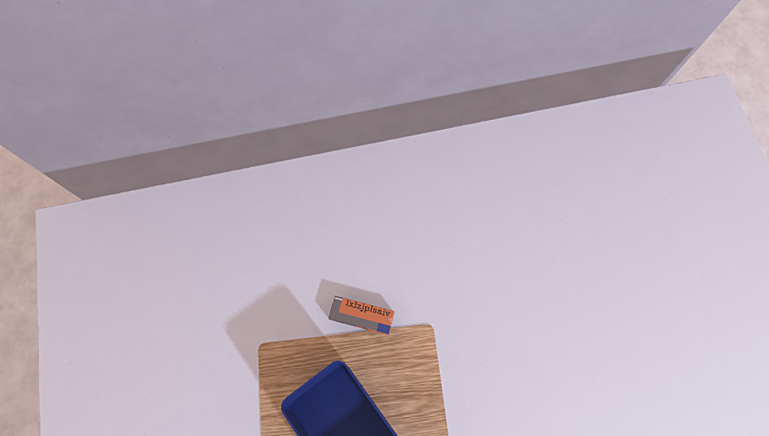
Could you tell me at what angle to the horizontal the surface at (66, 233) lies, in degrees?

0 degrees.

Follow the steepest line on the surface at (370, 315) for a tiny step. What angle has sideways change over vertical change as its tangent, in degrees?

90 degrees.

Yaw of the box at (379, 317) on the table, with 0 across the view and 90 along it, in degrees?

15 degrees.

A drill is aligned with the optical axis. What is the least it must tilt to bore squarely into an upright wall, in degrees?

72 degrees.

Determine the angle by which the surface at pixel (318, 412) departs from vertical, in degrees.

90 degrees.

